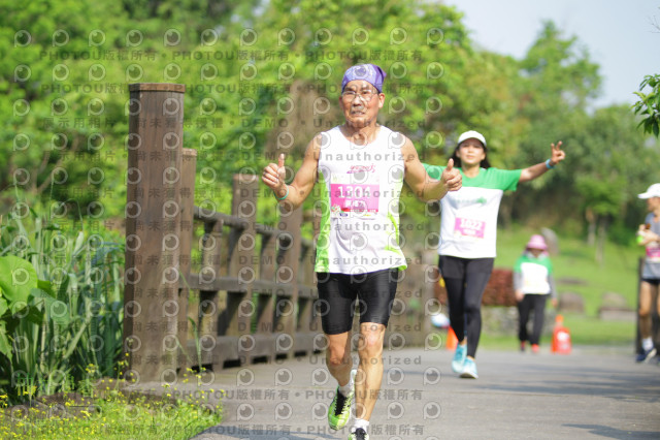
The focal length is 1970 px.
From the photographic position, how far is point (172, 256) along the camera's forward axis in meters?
12.5

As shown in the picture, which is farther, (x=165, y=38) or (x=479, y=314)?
(x=165, y=38)

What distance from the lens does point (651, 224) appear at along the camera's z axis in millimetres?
21547

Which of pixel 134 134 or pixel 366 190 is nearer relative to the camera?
pixel 366 190

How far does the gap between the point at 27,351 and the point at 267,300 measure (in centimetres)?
654

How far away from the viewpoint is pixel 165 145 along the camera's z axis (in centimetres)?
1246

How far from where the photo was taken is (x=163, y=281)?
12.4 m

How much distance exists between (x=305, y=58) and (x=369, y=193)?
116ft

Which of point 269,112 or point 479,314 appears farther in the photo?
point 269,112

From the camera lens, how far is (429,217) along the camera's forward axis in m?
57.0

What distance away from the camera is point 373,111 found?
32.4ft

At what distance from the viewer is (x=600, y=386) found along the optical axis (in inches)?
603

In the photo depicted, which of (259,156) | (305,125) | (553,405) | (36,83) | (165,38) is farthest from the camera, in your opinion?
(165,38)

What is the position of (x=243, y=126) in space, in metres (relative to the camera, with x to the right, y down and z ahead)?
(-1.62, -1.75, 37.00)

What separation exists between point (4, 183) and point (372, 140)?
40988 millimetres

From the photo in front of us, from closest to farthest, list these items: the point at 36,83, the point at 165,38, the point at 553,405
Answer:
the point at 553,405, the point at 36,83, the point at 165,38

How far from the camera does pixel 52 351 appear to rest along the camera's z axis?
12.0m

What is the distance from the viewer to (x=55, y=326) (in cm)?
1200

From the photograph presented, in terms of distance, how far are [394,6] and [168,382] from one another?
39.1m

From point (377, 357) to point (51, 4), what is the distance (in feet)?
154

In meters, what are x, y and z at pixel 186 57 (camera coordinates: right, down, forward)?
(-4.02, -4.54, 55.06)

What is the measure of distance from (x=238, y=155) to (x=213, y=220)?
22534 millimetres

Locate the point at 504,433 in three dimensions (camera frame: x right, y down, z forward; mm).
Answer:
(894, 1090, 10086)
